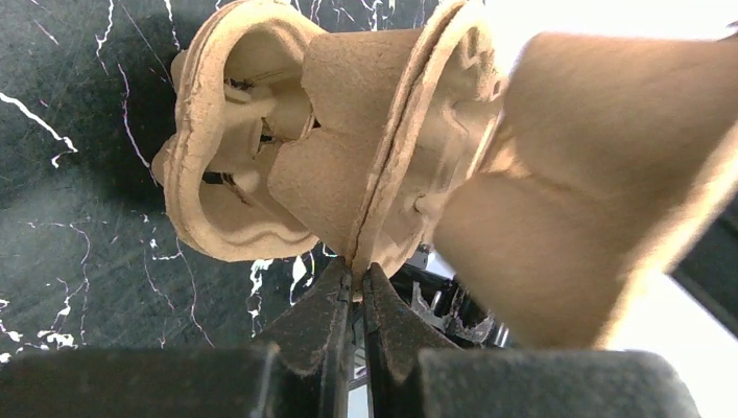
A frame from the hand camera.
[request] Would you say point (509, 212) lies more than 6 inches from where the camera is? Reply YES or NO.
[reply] NO
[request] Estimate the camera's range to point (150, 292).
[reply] 8.4 inches
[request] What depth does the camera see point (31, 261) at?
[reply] 6.5 inches
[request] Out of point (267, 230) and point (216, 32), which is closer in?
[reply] point (216, 32)
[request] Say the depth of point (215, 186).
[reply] 7.5 inches
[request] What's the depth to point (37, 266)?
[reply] 6.6 inches
